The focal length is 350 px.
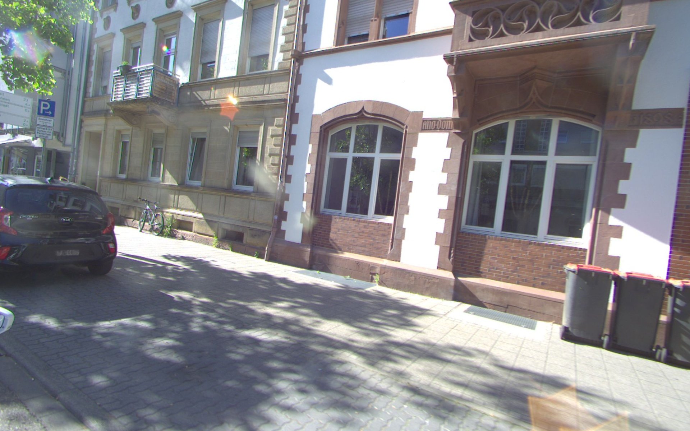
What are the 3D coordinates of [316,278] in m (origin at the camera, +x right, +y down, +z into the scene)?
(-0.65, 1.10, 7.63)

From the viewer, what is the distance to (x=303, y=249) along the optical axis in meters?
8.62

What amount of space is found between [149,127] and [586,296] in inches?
535

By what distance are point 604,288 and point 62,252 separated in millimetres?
7621

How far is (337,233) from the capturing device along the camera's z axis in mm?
8329

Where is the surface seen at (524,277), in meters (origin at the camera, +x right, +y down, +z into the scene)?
(3.13, 0.88, 6.25)

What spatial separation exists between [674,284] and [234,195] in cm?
938

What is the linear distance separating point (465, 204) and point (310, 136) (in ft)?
13.4

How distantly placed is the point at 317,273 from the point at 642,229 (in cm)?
594

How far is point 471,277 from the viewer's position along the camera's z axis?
263 inches

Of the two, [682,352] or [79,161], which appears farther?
[79,161]

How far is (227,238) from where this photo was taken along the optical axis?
1032 cm

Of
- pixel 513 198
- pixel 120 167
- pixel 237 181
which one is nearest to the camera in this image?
pixel 513 198

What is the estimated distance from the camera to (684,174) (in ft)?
16.7

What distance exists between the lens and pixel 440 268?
6.95 m

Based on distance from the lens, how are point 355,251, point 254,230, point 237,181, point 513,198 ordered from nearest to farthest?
point 513,198, point 355,251, point 254,230, point 237,181

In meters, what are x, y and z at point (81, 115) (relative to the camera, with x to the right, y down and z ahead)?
(-11.55, -4.60, 15.42)

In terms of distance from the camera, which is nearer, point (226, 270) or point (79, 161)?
point (226, 270)

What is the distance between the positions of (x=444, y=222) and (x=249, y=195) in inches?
214

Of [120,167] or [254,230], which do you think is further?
[120,167]

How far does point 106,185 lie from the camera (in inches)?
555

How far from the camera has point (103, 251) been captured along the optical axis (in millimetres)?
5646

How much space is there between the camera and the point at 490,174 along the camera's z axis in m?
11.8
